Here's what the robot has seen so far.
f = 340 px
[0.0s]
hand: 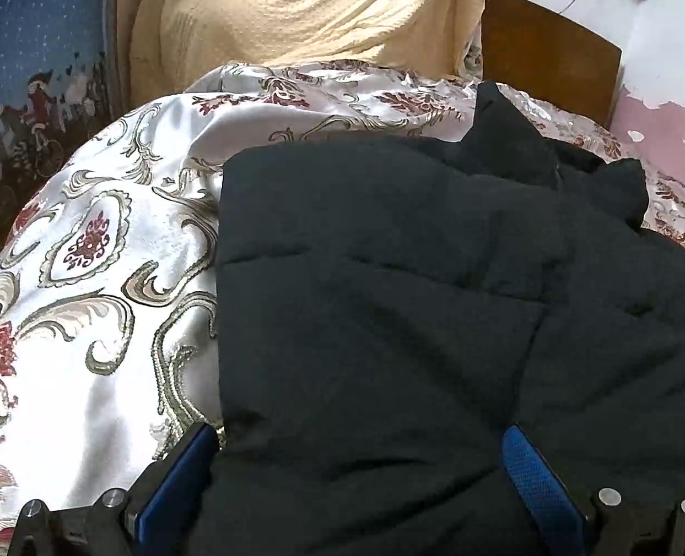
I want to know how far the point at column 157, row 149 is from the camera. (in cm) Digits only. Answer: 28
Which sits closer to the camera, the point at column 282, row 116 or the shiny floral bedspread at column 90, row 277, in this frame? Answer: shiny floral bedspread at column 90, row 277
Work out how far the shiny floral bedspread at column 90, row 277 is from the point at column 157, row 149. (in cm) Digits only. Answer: 18
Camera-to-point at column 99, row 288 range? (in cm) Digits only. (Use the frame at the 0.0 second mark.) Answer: 14
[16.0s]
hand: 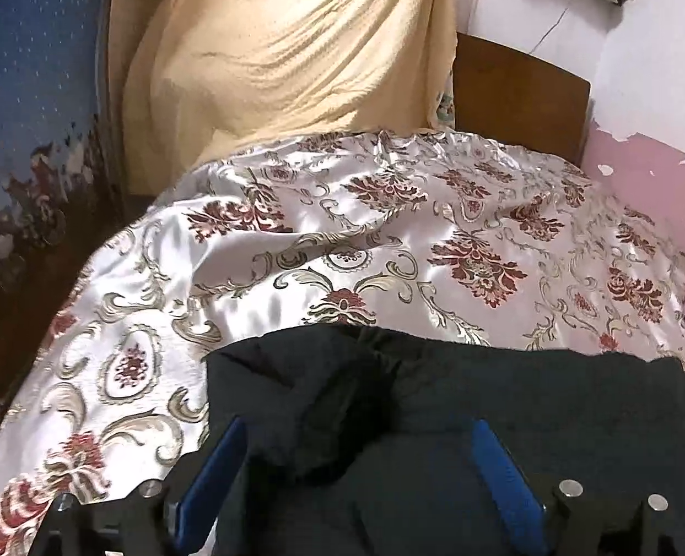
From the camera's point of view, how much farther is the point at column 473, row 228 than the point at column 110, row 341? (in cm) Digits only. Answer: 32
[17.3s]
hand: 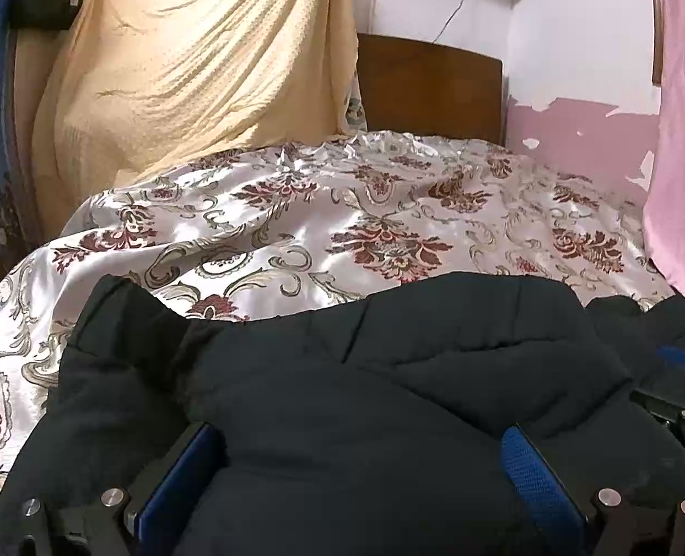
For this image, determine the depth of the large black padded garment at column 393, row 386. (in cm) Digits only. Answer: 12
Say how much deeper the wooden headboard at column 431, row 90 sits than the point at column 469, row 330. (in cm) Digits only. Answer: 122
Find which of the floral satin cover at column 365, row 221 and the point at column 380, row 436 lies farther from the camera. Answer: floral satin cover at column 365, row 221
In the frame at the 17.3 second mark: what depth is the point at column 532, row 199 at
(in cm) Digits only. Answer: 73
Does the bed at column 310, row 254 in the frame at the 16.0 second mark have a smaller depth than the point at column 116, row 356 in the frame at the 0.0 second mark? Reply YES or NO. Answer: NO.
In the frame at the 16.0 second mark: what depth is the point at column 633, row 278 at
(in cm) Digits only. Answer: 55
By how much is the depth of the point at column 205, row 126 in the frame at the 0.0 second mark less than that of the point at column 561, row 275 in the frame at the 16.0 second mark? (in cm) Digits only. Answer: 24
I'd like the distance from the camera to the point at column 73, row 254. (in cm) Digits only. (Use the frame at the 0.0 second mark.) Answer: 16
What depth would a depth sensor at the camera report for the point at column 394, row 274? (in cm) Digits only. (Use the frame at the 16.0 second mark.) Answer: 42
